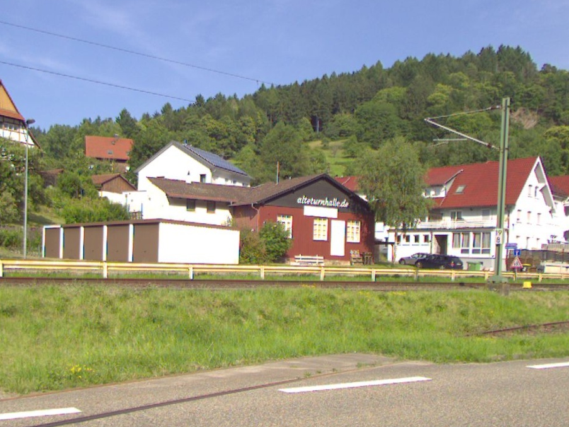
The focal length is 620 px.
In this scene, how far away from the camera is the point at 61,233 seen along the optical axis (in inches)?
1625

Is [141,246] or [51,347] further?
[141,246]

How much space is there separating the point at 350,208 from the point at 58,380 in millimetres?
51906

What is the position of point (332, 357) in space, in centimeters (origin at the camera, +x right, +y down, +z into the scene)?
(89, 263, 1194)

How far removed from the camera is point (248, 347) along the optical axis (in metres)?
11.5

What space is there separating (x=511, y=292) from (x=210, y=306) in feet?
57.4

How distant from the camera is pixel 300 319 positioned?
15492 millimetres

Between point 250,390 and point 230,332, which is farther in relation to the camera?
point 230,332

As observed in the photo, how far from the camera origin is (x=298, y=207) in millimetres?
55364

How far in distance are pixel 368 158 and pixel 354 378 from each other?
156 feet

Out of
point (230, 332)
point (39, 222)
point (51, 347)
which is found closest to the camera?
point (51, 347)

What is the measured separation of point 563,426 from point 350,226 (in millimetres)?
52041

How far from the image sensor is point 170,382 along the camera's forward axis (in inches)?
338

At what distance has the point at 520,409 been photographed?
7.88 metres

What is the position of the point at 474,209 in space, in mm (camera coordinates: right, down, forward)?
(19642, -264, 70240)

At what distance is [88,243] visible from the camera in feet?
126

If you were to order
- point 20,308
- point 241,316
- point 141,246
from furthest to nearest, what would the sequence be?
point 141,246 > point 241,316 > point 20,308

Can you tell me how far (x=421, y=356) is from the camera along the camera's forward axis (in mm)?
12558

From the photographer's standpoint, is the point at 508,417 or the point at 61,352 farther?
the point at 61,352

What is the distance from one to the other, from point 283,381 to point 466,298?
15.8 metres

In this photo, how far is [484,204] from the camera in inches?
2738

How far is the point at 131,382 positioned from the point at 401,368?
4.83m

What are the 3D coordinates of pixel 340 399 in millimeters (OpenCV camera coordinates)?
(698, 2271, 7941)
